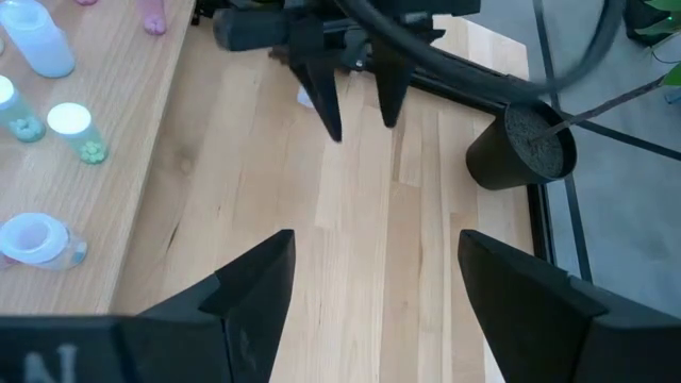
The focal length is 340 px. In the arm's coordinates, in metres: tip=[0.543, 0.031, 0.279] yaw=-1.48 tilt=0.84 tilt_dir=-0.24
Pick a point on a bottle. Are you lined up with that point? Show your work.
Bottle: at (38, 37)
Where the gripper would land, going straight down: (263, 313)
Gap right in the image ~ -0.218 m
Gap up in the image ~ 0.203 m
Image right, in the arm's axes = (cos(yaw), sin(yaw)) = (cos(-1.48), sin(-1.48)) = (0.091, -0.996)
Image up, in the arm's axes = (-sin(yaw), cos(yaw)) = (0.996, 0.091)
Move = gap right * image right + gap up * image up = -0.218 * (0.091, -0.996) + 0.203 * (0.996, 0.091) = (0.182, 0.236) m
New position = tip + move = (0.543, 0.031) + (0.182, 0.236) = (0.725, 0.267) m
Distance to move = sqrt(0.182**2 + 0.236**2) = 0.298 m
Lined up (within 0.02 m)? 0.298 >= 0.02, so no
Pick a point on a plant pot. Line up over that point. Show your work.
Plant pot: at (500, 170)
Where the gripper would land, going straight down: (263, 313)
Gap right in the image ~ 0.293 m
Gap up in the image ~ 0.187 m
Image right, in the arm's axes = (cos(yaw), sin(yaw)) = (cos(-1.48), sin(-1.48)) = (0.091, -0.996)
Image up, in the arm's axes = (-sin(yaw), cos(yaw)) = (0.996, 0.091)
Move = gap right * image right + gap up * image up = 0.293 * (0.091, -0.996) + 0.187 * (0.996, 0.091) = (0.213, -0.275) m
New position = tip + move = (0.543, 0.031) + (0.213, -0.275) = (0.756, -0.244) m
Distance to move = sqrt(0.213**2 + (-0.275)**2) = 0.348 m
Lined up before moving (within 0.02 m)? 0.348 >= 0.02, so no
